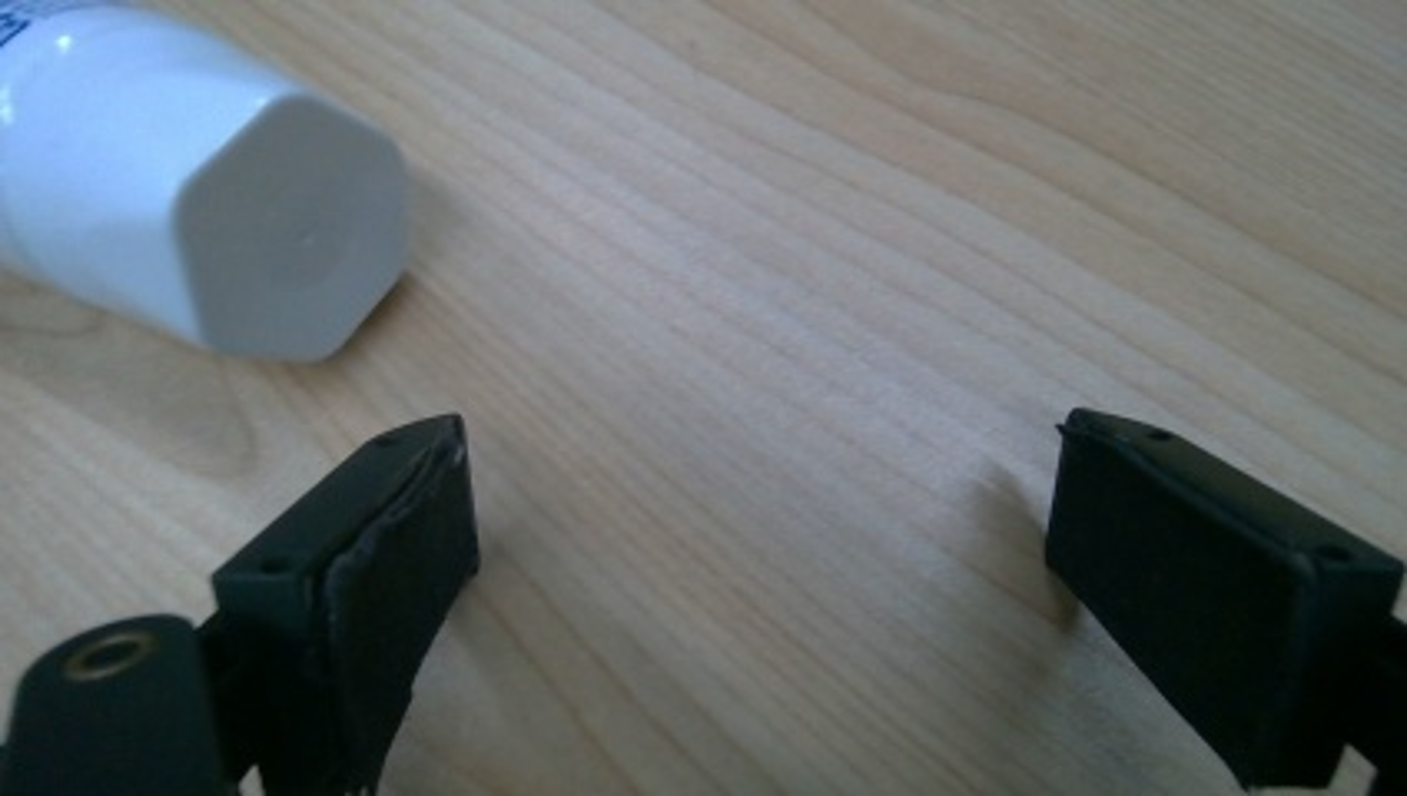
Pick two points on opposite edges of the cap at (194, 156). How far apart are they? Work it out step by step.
Actual size ≈ 3.5 cm
Edge pixels: (133, 316), (237, 47)
Size in the image = √((237 - 133)² + (316 - 47)²) = 288 px
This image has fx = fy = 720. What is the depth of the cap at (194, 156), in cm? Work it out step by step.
Depth = focal length · actual size / size in the image = 720 · 3.5 / 288 = 8.8 cm
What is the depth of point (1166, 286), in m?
0.118
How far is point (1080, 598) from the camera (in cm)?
9.6
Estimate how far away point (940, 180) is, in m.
0.125
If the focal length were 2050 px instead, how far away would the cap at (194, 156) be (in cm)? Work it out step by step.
Depth = focal length · actual size / size in the image = 2050 · 3.5 / 288 = 24.9 cm
